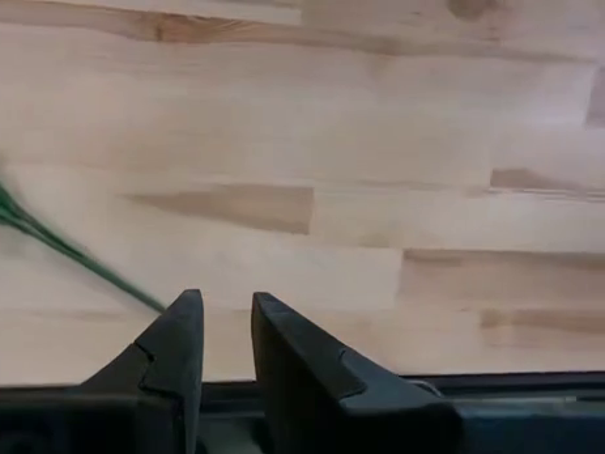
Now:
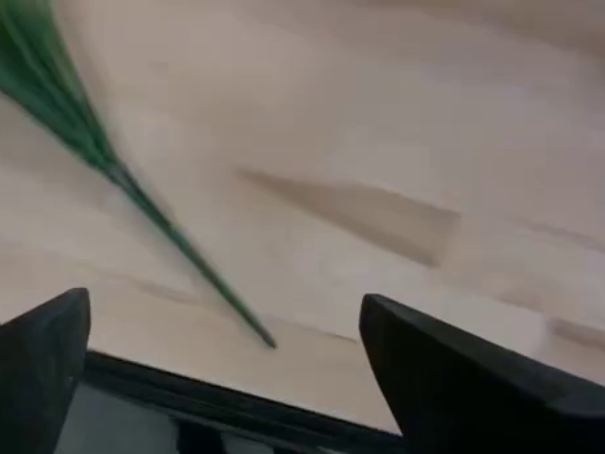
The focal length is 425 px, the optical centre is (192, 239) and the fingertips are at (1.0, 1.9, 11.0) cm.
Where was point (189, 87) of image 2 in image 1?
[68, 137]
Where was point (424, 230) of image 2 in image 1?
[289, 207]
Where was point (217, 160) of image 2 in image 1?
[107, 190]
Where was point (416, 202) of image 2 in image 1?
[276, 186]
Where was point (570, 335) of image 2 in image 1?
[419, 258]
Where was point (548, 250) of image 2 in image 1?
[384, 198]
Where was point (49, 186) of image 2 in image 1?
out of view
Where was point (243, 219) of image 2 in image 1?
[144, 234]
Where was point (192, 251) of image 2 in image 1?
[109, 273]
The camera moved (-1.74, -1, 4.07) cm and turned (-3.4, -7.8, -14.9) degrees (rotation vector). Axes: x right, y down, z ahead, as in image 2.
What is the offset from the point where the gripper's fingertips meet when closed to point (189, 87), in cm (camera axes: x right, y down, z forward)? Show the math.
Match in image 1: (68, 137)
Lens distortion: small
Without the rotation = (68, 137) rotated by (3.4, 7.8, 14.9) degrees = (160, 92)
Parallax in x = 160 - 189 = -29 px
Pixels from centre = 160 - 192 = -32 px
Depth = (focal length * move right - pixels from centre * move ahead) / parallax = (425 * (-1.74) - (-32) * 4.07) / (-29) = (-739.5 - (-130.24)) / (-29) = -609.26 / (-29) = 21.0 cm
Right of the camera = (x - centre x) * depth / focal length = (189 - 192) * 21.0 / 425 = -0.1 cm
Down from the camera = (y - centre y) * depth / focal length = (87 - 239) * 21.0 / 425 = -7.5 cm
Offset = (right, down, depth) - fingertips = (-0.1, -7.5, 21.0) - (1.0, 1.9, 11.0) = (-1.1, -9.4, 10.0) cm
Would closing now pinch that exact spot? no
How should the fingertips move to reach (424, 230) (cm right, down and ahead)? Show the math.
Match in image 1: (289, 207)
Lens distortion: small
Without the rotation = (289, 207) rotated by (3.4, 7.8, 14.9) degrees = (361, 215)
Parallax in x = 361 - 424 = -63 px
Pixels from centre = 361 - 192 = 169 px
Depth = (focal length * move right - pixels from centre * move ahead) / parallax = (425 * (-1.74) - 169 * 4.07) / (-63) = (-739.5 - 687.83) / (-63) = -1427.33 / (-63) = 22.7 cm
Right of the camera = (x - centre x) * depth / focal length = (424 - 192) * 22.7 / 425 = 12.4 cm
Down from the camera = (y - centre y) * depth / focal length = (230 - 239) * 22.7 / 425 = -0.5 cm
Offset = (right, down, depth) - fingertips = (12.4, -0.5, 22.7) - (1.0, 1.9, 11.0) = (11.4, -2.4, 11.7) cm
Would closing now pinch that exact spot? no
